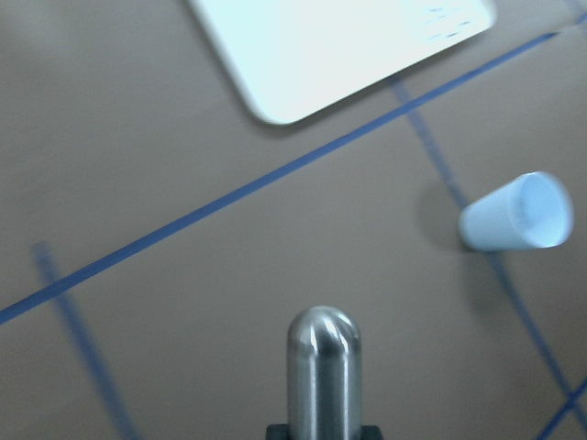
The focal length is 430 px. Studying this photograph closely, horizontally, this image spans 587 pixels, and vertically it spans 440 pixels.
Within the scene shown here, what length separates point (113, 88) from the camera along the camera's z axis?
38.8cm

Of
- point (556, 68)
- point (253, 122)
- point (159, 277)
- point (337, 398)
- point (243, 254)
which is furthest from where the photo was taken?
point (556, 68)

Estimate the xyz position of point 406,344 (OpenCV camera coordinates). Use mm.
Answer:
(115, 124, 434)

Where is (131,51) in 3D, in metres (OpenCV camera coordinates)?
(-0.153, -0.161, 0.402)

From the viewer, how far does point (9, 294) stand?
324 mm

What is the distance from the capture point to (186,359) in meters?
0.358

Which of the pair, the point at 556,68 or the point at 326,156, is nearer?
the point at 326,156

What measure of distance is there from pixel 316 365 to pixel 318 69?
0.405m

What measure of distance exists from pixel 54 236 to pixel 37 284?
3.9cm

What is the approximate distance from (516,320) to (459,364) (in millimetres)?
99

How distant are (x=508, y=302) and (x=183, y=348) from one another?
365 mm

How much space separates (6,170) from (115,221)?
9.2 centimetres

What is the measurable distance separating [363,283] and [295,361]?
1.016 feet

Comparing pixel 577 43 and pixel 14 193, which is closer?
pixel 14 193

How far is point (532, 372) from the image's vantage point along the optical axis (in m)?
0.481

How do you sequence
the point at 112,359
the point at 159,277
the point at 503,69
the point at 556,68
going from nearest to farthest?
the point at 112,359 → the point at 159,277 → the point at 503,69 → the point at 556,68

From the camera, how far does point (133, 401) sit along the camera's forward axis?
0.338 metres

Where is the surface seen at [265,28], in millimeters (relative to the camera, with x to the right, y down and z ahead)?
(-31, -208, 459)

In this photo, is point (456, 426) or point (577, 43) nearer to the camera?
point (456, 426)

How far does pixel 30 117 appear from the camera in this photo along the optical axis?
35.8 centimetres

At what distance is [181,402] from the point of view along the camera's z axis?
13.74 inches

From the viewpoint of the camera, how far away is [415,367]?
1.416 ft

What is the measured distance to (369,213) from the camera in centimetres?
45.4
